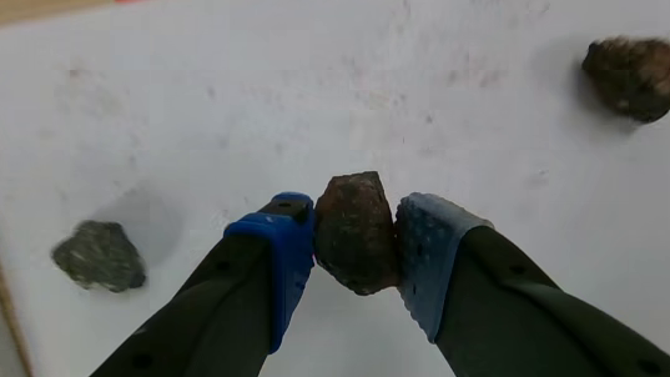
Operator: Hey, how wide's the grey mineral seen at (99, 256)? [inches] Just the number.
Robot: 0.9
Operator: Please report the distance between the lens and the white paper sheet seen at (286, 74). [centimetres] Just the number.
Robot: 14.9
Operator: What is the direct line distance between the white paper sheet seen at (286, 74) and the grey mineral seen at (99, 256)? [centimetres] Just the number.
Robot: 7.7
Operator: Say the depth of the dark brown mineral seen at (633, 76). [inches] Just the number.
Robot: 5.1
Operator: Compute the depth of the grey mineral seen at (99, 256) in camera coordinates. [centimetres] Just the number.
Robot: 14.2
